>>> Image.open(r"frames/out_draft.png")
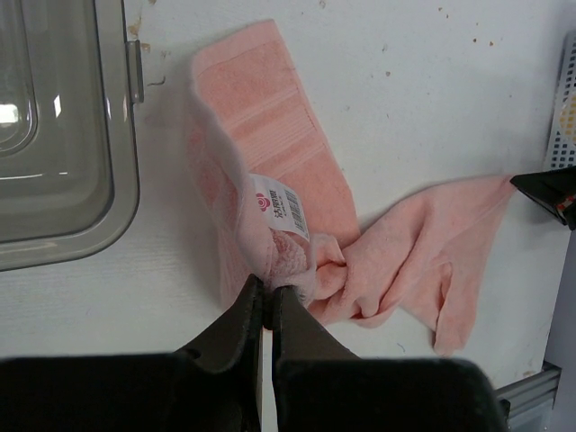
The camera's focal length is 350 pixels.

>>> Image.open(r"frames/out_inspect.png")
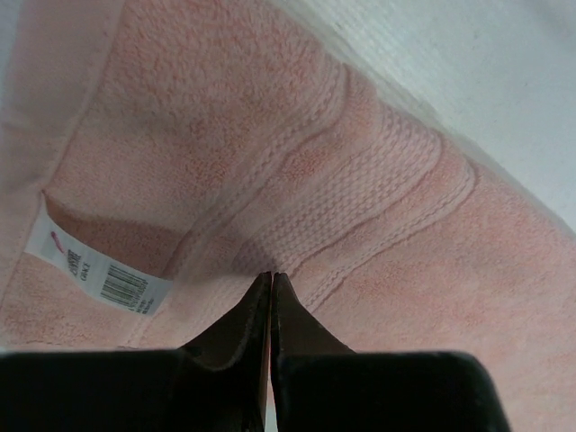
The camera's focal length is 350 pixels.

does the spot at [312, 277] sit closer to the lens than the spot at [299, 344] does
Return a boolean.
false

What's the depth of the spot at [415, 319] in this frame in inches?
around 7.5in

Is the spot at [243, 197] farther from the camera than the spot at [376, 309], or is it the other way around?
the spot at [376, 309]

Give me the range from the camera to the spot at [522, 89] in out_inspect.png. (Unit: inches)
around 5.1in

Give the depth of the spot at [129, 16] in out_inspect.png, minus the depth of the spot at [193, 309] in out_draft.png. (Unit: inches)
-9.4in

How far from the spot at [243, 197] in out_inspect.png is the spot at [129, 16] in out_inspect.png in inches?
around 2.7in

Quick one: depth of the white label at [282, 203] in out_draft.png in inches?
around 6.7in

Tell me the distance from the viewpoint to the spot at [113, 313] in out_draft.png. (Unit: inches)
around 12.0in

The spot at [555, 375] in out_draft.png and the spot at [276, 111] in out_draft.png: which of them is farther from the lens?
the spot at [555, 375] in out_draft.png

